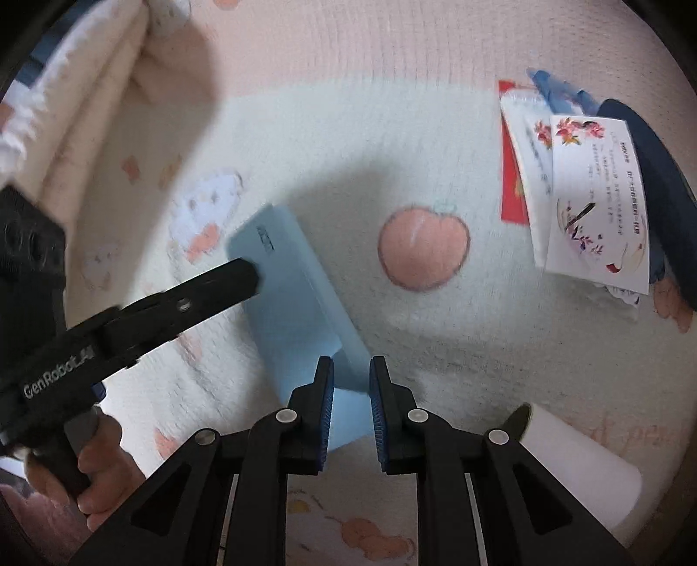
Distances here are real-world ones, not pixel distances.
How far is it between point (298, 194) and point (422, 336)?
0.476ft

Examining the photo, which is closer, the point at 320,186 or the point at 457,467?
the point at 457,467

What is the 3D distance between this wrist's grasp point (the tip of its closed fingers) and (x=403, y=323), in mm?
46

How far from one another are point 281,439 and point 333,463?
4.52 inches

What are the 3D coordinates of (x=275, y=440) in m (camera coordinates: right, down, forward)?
(-0.021, 0.042, 0.067)

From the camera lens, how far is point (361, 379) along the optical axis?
0.127 meters

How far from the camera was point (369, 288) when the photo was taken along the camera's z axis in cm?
16.9

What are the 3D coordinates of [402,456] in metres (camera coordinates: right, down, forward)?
(0.016, 0.048, 0.066)

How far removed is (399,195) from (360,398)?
13.2cm

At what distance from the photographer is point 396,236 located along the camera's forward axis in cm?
16.9

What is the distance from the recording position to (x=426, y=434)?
70 millimetres

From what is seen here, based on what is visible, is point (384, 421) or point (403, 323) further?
point (403, 323)

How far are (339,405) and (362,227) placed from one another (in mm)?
115

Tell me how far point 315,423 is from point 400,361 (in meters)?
0.085

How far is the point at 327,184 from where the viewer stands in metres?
0.197

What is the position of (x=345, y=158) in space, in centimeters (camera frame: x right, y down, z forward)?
(-0.2, -10.8, 19.5)

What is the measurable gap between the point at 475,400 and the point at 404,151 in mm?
175

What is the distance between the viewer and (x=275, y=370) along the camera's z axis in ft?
0.481

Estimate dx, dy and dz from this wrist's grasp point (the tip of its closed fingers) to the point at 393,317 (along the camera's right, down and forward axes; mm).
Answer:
(26, -22, 31)

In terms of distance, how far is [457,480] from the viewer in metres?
0.050

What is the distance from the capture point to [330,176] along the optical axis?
19.7cm

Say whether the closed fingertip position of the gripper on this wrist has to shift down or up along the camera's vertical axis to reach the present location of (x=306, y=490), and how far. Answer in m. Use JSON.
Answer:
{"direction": "down", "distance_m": 0.111}

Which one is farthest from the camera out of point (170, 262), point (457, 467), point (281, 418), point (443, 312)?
point (170, 262)

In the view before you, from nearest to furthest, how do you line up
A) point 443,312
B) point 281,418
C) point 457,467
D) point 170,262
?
point 457,467
point 281,418
point 443,312
point 170,262

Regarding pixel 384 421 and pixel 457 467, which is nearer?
pixel 457 467

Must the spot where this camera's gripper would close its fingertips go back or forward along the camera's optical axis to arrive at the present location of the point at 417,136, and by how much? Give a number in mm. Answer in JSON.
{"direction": "forward", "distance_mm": 43}

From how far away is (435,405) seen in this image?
0.462 ft
